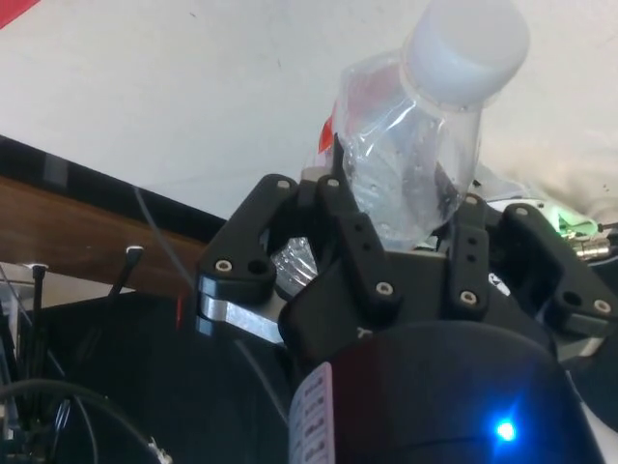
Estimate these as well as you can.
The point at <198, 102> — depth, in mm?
From the viewpoint of this photo, the point at <198, 102> is 541 millimeters away.

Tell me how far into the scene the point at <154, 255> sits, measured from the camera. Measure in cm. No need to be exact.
Along the camera's viewing axis, the point at <154, 255> is 114 centimeters out.

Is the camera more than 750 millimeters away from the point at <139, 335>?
yep

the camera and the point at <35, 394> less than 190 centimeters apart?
yep

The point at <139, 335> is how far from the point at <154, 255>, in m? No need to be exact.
The actual distance between the point at <154, 255> and the point at <139, 335> is close to 0.50 meters.

